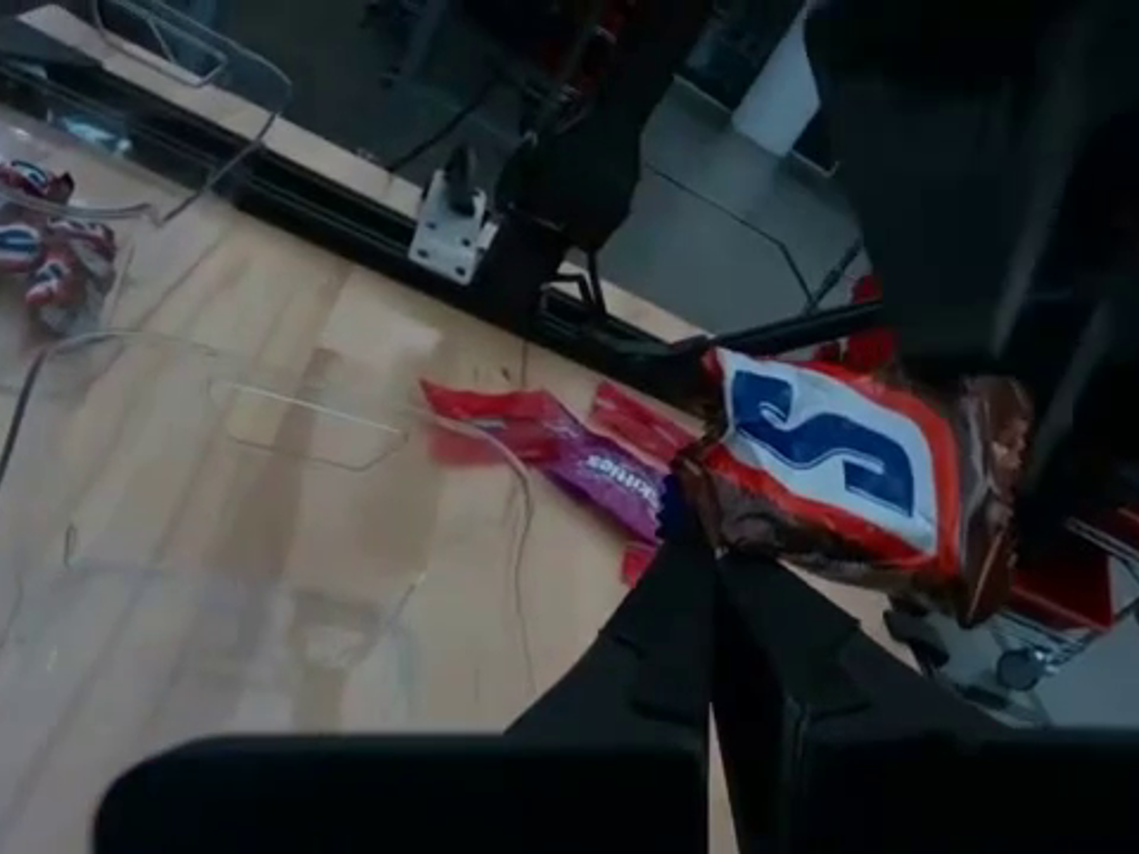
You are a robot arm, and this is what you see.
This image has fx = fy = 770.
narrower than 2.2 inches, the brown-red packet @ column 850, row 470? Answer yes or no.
yes
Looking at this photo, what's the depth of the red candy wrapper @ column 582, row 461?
20.2 inches
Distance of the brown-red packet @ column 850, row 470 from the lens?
3.9 inches
